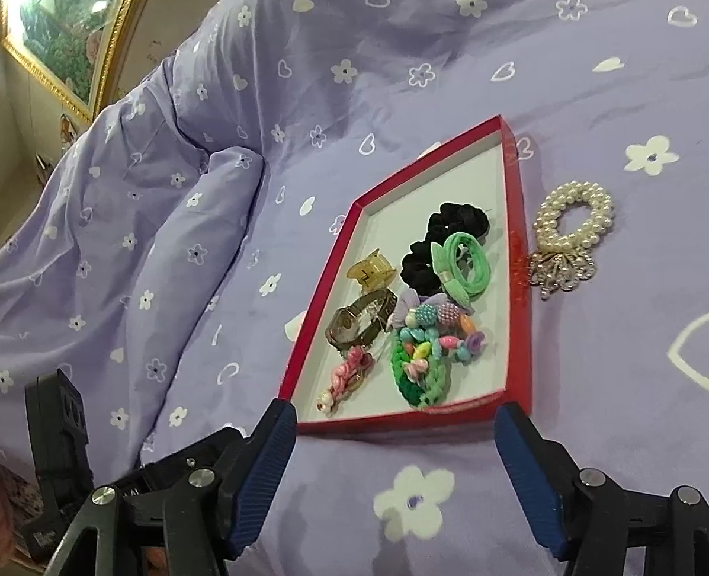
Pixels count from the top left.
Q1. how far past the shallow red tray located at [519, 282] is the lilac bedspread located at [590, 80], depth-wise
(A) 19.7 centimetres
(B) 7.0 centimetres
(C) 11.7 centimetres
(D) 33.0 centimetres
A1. B

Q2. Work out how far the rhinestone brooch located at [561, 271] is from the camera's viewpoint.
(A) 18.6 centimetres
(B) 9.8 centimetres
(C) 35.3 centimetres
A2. A

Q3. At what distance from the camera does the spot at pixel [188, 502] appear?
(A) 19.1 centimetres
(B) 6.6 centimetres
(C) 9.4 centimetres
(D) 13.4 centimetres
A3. B

